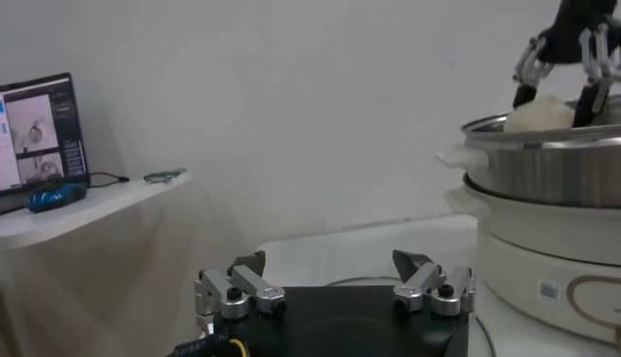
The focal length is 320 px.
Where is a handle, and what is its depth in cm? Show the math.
Location: (464, 157)
Endpoints: (437, 153), (488, 161)
Apparent span = sqrt((488 - 437)^2 + (161 - 153)^2) = 52 px
Physical span: about 6.5 cm
Distance = focal length * physical span / apparent span = 320 * 6.5 / 52 = 40.0 cm
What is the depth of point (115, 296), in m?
0.85
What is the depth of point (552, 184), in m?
0.30
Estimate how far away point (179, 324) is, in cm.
85.2
